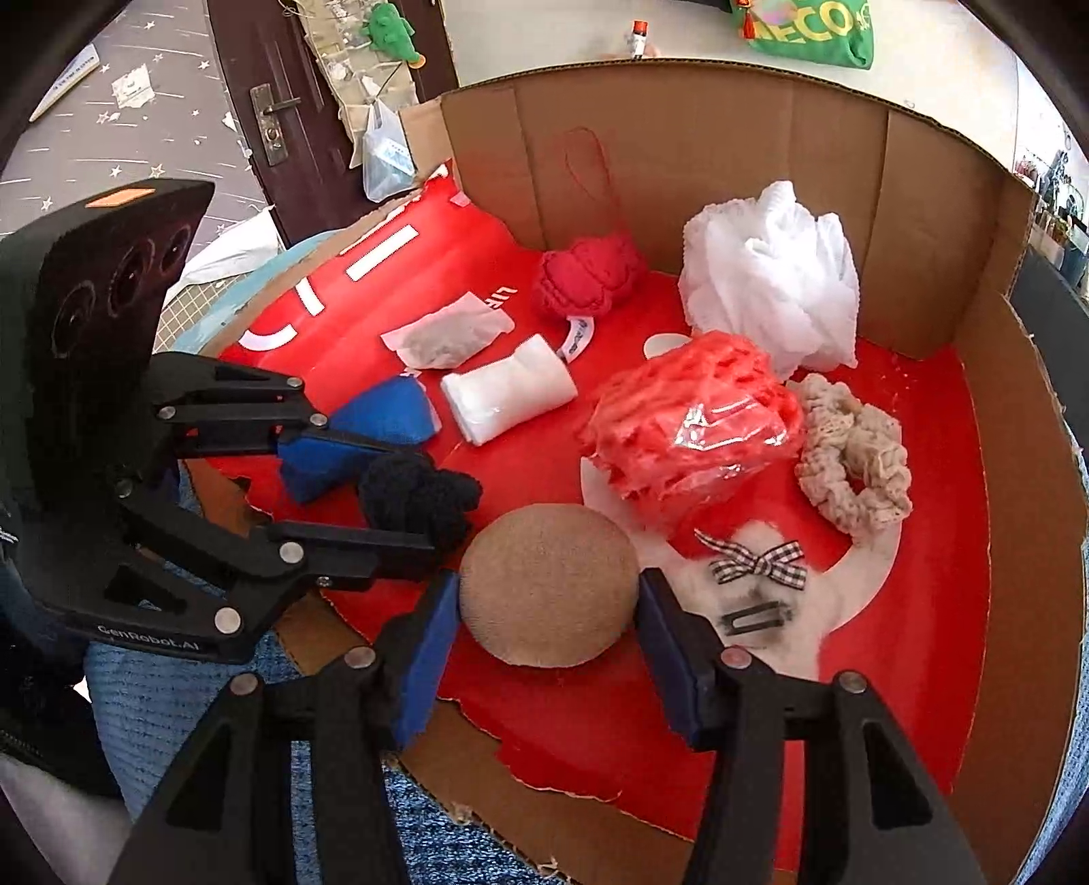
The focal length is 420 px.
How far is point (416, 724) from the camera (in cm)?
7.1
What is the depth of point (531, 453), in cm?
16.2
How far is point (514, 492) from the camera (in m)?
0.153
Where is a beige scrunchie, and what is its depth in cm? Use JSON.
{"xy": [856, 440], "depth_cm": 12.0}
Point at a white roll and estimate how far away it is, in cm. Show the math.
Position in the image: (501, 395)
Edge pixels: (454, 415), (562, 361)
Apparent size = √((562 − 454)² + (415 − 361)²) = 121 px
Physical size ≈ 4.8 cm
Distance from the camera = focal length × physical size ÷ apparent size = 420 × 4.8 ÷ 121 = 16.7 cm
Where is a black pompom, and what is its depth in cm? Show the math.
Position in the image: (406, 493)
Edge pixels: (361, 477), (465, 515)
Apparent size = √((465 − 361)² + (515 − 477)²) = 111 px
Physical size ≈ 3.5 cm
Distance from the camera = focal length × physical size ÷ apparent size = 420 × 3.5 ÷ 111 = 13.2 cm
